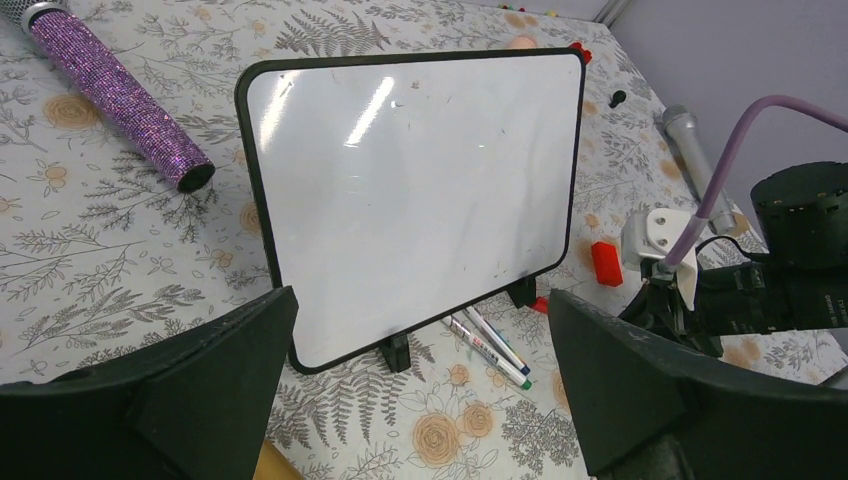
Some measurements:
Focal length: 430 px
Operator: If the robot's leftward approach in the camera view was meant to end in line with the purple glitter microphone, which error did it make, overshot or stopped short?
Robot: Stopped short
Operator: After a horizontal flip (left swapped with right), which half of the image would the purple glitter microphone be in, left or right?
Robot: Right
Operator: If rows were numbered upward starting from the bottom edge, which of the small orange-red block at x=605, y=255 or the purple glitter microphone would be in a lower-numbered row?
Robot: The small orange-red block
